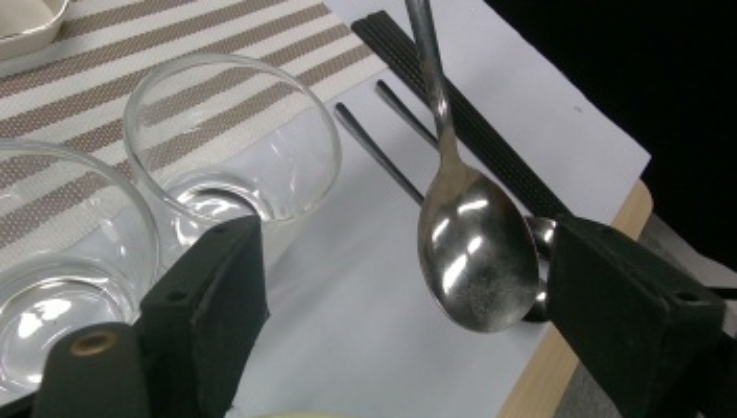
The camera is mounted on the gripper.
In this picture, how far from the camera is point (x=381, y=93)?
12.6 inches
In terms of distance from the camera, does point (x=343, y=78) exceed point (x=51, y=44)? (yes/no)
Yes
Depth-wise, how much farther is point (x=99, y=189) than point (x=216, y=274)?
5.4 inches
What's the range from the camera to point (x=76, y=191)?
8.1 inches
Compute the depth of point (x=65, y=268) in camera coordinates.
7.4 inches
